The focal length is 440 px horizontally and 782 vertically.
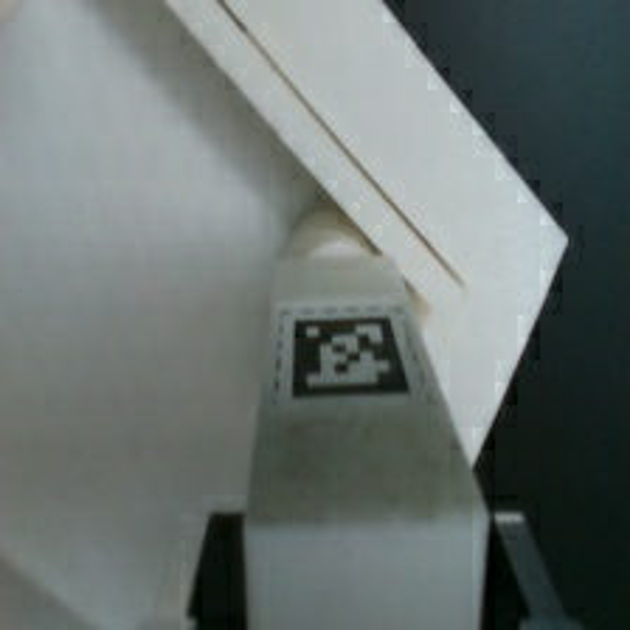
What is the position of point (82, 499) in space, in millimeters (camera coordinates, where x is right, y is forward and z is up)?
(-81, 153, -37)

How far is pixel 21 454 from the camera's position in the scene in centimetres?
14.9

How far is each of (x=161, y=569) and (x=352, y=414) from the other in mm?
116

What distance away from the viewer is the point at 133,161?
0.14m

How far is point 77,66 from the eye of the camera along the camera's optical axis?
130 mm

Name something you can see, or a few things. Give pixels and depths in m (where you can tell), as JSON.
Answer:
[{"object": "leg", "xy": [350, 395]}, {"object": "panel", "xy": [170, 254], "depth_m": 0.141}]

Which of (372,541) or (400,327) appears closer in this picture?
(372,541)

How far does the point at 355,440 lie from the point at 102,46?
10.7cm

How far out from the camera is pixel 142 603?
0.16m

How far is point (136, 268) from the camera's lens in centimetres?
14.1

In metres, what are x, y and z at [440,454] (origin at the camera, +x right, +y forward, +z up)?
(0.018, 0.065, -0.012)

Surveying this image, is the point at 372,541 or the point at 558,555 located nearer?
the point at 372,541

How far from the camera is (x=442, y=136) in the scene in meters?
0.11

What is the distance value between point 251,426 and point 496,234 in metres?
0.09

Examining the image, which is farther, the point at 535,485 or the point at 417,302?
the point at 535,485

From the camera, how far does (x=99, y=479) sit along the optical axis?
0.15 m

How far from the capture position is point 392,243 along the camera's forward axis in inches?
4.61

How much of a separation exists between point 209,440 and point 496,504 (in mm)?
105
